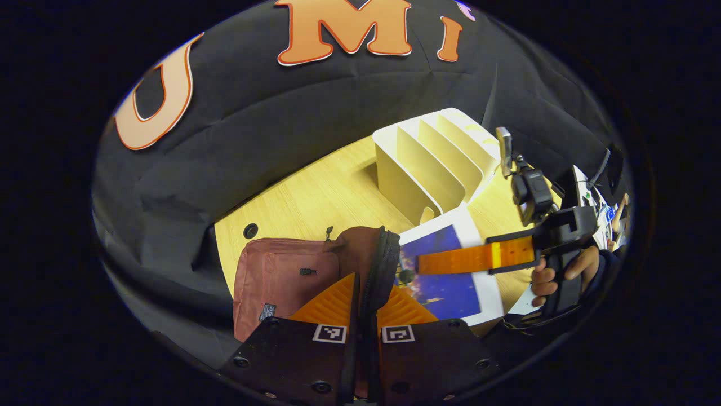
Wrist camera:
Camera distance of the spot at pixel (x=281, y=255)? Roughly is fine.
Maybe 33 cm.
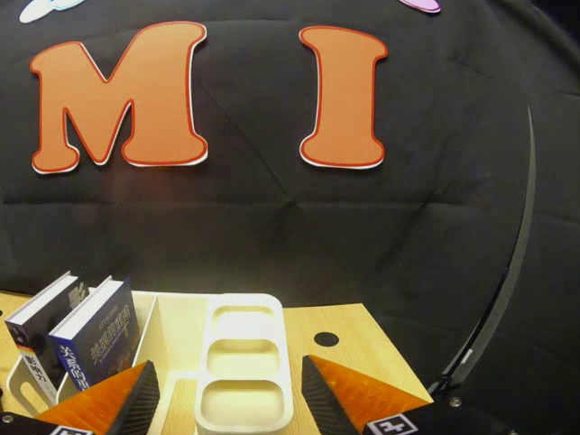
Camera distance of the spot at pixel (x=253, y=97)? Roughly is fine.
Maybe 42 cm.
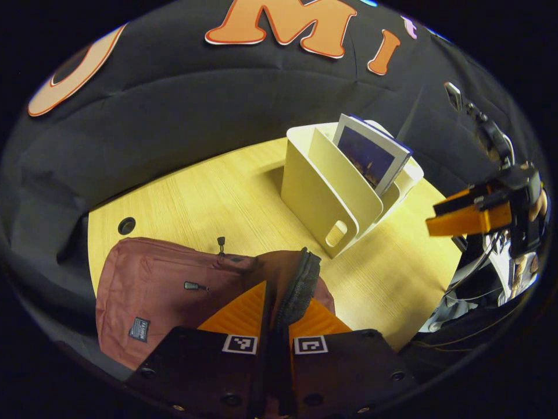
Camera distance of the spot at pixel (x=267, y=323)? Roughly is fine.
Maybe 8 cm.
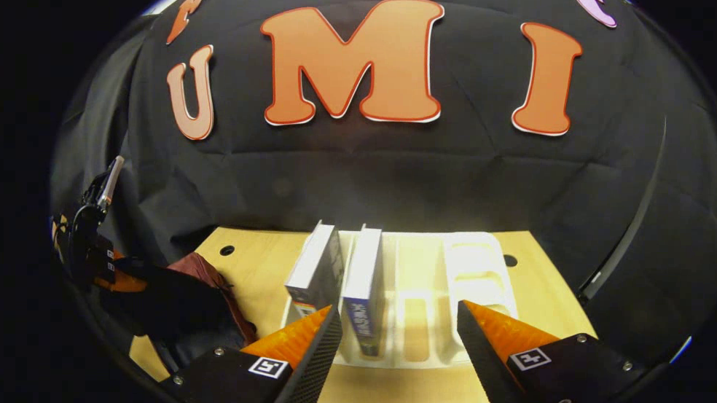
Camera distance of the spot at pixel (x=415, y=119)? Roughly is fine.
Maybe 39 cm.
